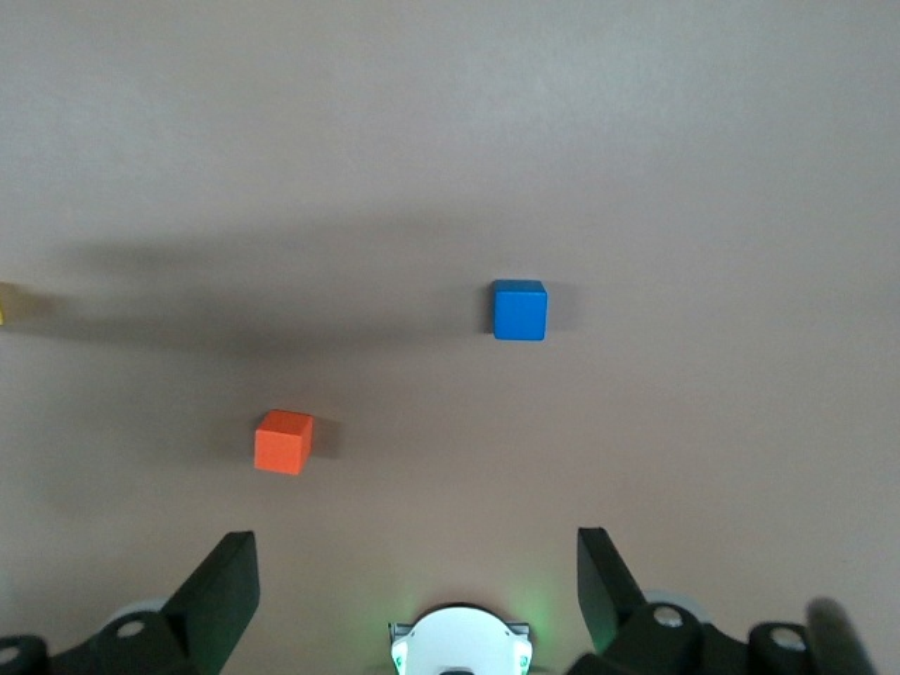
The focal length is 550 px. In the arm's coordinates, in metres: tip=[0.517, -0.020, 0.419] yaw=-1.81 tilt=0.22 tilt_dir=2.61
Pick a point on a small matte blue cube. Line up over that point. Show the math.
Small matte blue cube: pixel (521, 298)
Going straight down, the gripper lands at: (464, 267)
Offset right in the image ≈ 0.055 m
Offset up in the image ≈ -0.022 m
Image right, in the arm's axes = (cos(yaw), sin(yaw)) = (cos(-1.81), sin(-1.81)) = (-0.237, -0.972)
Image up, in the arm's axes = (-sin(yaw), cos(yaw)) = (0.972, -0.237)
Move = offset right · image right + offset up · image up = 0.055 · (-0.237, -0.972) + (-0.022) · (0.972, -0.237) = (-0.034, -0.048) m
New position = tip + move = (0.517, -0.020) + (-0.034, -0.048) = (0.483, -0.068) m
Distance to move = √((-0.034)² + (-0.048)²) = 0.059 m
Lined up before moving (within 0.02 m)? 0.059 ≥ 0.02, so no
